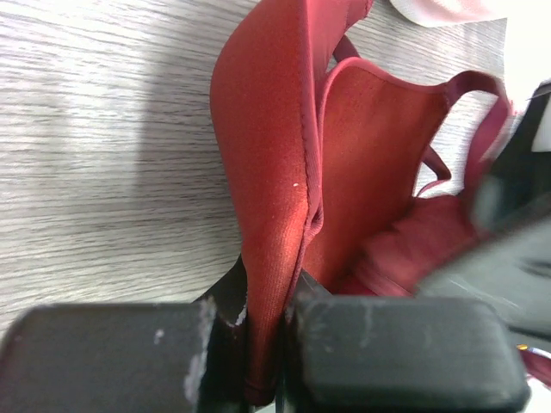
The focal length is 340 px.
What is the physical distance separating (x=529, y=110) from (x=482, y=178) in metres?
0.040

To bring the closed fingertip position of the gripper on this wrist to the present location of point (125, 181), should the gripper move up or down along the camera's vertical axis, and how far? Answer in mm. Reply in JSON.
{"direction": "up", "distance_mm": 29}

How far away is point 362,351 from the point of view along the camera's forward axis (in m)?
0.031

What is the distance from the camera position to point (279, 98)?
7.8 centimetres

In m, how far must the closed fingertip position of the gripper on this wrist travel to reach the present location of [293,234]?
0.076

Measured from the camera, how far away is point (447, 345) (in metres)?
0.032

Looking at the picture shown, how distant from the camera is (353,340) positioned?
32 mm

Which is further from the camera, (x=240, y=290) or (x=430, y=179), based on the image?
(x=430, y=179)

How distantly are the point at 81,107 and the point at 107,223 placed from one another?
43 millimetres

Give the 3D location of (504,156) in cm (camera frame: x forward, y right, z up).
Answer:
(14.8, 10.1, 2.3)

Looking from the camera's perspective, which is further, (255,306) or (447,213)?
(447,213)

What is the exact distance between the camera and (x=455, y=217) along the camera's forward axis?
0.149 meters

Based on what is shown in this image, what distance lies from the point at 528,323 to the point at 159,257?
0.439 feet

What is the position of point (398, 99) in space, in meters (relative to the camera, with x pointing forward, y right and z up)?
(0.157, 0.057, 0.051)

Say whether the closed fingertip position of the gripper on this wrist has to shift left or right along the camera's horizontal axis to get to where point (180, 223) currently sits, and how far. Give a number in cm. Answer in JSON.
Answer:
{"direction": "left", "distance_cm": 3.8}

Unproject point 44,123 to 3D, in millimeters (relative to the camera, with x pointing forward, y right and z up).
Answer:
(113, -78, 29)

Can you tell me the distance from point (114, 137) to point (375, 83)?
0.359ft

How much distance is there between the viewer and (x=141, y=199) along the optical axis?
13.5 centimetres

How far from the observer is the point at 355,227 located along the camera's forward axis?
0.174m

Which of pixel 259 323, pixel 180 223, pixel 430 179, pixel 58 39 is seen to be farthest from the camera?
pixel 430 179

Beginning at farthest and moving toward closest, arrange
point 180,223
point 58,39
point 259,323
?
point 180,223 > point 58,39 > point 259,323

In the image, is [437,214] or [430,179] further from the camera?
[430,179]

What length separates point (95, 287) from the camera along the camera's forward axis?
0.130 m

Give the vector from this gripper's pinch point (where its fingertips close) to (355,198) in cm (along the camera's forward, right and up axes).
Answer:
(1.9, 4.3, 2.3)

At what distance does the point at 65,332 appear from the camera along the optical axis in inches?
1.25

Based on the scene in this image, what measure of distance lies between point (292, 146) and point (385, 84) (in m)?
0.095
